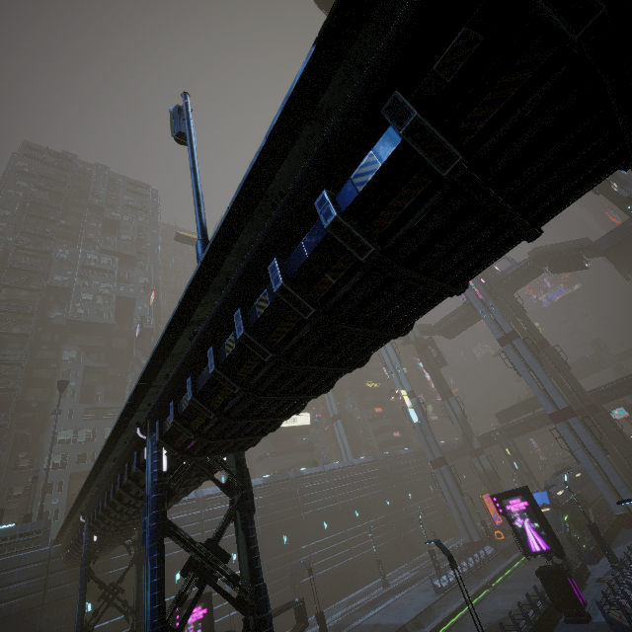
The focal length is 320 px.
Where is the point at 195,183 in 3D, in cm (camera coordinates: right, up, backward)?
(-348, 382, -909)

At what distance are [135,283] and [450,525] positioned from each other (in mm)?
67856

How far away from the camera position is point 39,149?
6625cm

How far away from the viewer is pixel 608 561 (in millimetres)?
20688

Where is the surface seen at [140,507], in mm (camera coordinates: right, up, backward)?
(-7510, -8187, -13539)

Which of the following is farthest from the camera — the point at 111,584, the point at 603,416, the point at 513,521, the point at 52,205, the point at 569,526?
the point at 52,205

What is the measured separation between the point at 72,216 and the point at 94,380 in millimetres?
34675

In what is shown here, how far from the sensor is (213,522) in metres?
32.6

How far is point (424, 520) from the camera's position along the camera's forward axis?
48.8 meters

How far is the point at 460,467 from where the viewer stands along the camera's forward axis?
2445 inches

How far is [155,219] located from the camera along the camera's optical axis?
7388 cm

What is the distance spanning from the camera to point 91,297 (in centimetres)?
5094

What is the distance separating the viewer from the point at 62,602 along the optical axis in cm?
2400

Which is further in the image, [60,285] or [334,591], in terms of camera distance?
[60,285]

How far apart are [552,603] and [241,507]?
62.0 ft

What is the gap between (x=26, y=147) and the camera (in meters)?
65.1

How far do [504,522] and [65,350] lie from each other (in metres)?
64.8

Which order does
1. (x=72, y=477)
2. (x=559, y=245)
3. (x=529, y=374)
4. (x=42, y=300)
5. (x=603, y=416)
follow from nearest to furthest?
(x=529, y=374), (x=603, y=416), (x=72, y=477), (x=559, y=245), (x=42, y=300)

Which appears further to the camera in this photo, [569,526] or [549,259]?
[549,259]

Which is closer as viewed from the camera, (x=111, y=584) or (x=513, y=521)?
(x=111, y=584)

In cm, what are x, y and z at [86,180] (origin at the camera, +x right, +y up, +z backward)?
(-4995, 2954, -6875)

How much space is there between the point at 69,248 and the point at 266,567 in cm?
5656

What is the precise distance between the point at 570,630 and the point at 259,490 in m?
29.7
